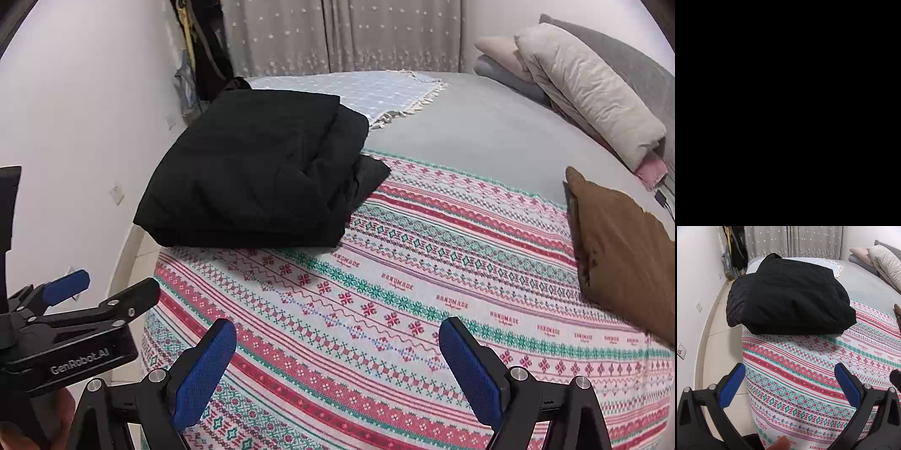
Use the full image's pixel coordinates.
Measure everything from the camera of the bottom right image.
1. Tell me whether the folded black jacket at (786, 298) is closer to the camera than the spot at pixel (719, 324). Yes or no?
Yes
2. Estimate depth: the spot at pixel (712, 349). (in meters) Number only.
0.792
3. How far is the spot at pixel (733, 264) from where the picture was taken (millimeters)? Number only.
1297
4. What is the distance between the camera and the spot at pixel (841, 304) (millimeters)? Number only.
210
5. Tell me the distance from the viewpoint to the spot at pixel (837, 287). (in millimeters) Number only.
255
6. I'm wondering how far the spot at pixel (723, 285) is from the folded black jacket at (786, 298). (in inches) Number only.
68.5
